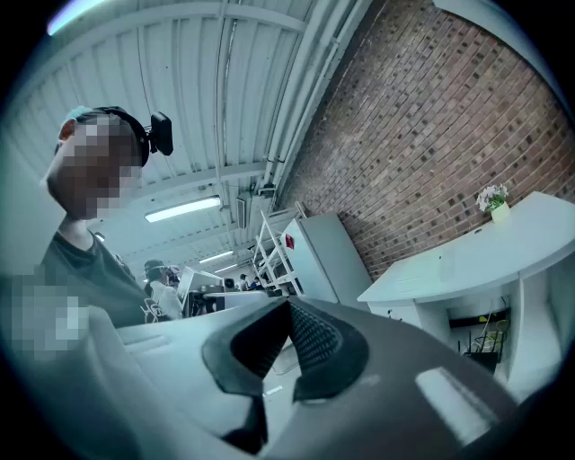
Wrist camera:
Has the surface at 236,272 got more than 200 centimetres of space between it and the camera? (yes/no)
yes
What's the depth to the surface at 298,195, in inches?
The surface at 298,195 sits about 85.6 inches away.
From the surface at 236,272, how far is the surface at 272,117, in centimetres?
Somewhere around 441.8 centimetres.
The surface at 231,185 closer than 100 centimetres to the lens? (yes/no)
no
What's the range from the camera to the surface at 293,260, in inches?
Its depth is about 59.9 inches.
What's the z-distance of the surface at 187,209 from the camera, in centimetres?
Around 168.7 centimetres.
